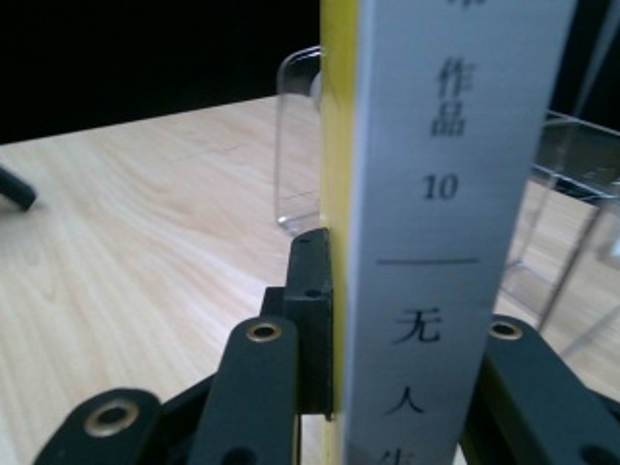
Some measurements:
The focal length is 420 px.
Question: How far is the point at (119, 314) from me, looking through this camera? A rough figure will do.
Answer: It's roughly 0.28 meters from the lens.

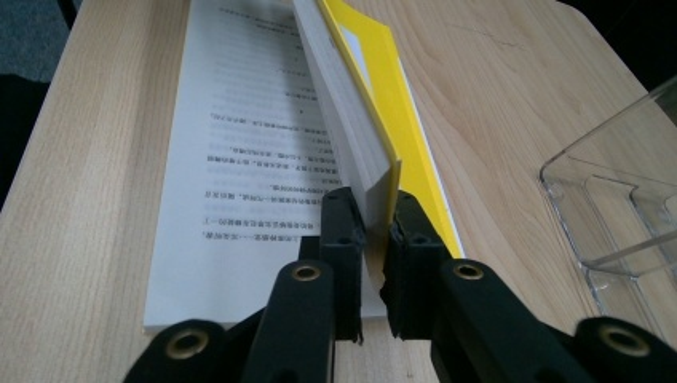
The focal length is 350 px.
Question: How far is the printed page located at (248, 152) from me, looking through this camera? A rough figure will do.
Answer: It's roughly 0.18 meters from the lens.

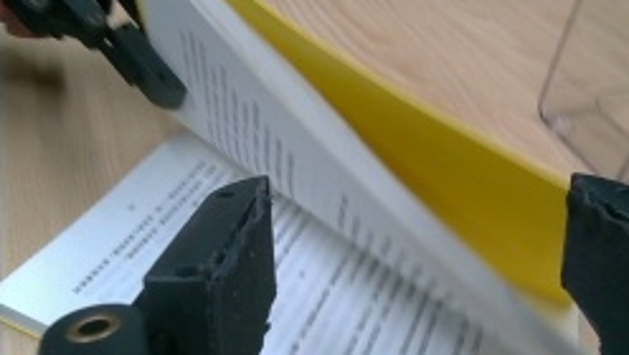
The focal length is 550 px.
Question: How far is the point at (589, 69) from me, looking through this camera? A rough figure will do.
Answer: It's roughly 0.33 meters from the lens.

